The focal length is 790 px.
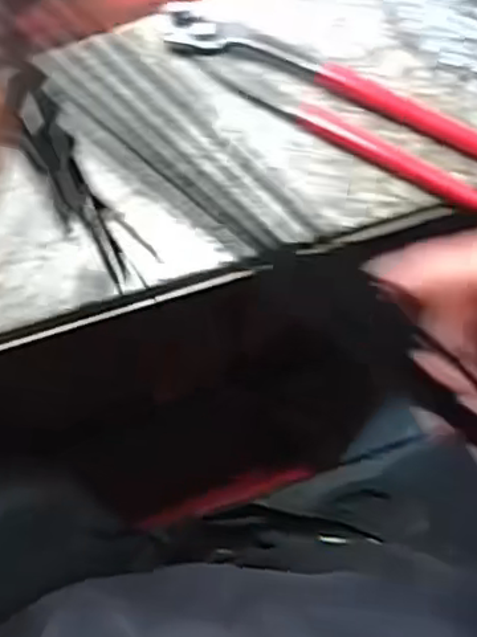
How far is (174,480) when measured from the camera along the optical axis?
2.745ft

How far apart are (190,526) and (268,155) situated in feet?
0.869

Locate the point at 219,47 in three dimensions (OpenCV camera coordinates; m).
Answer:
(-0.011, -0.149, 0.426)

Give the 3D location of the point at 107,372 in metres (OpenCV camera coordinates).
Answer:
(-0.132, 0.054, 0.800)

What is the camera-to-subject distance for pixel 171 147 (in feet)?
1.441

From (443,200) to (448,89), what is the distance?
70 mm

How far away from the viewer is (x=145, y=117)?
1.428 feet

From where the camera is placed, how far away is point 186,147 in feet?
1.441

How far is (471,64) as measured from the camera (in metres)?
0.429

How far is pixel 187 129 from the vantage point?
0.437 m

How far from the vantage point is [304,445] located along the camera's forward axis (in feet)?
2.776

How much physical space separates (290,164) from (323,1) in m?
0.099

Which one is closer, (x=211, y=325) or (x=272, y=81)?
(x=272, y=81)

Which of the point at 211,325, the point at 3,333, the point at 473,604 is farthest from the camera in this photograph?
the point at 211,325

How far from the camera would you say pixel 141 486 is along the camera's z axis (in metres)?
0.829

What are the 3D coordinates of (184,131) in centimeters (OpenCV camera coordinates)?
(-3.0, -10.5, 43.7)

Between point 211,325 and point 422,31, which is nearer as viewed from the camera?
point 422,31

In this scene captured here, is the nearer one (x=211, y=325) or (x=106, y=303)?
(x=106, y=303)

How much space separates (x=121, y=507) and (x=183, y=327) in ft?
0.642

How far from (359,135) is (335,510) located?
26.0cm

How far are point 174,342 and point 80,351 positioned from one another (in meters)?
0.097

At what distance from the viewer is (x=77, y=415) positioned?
79.7 cm

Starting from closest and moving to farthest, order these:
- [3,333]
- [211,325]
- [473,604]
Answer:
[3,333] → [473,604] → [211,325]
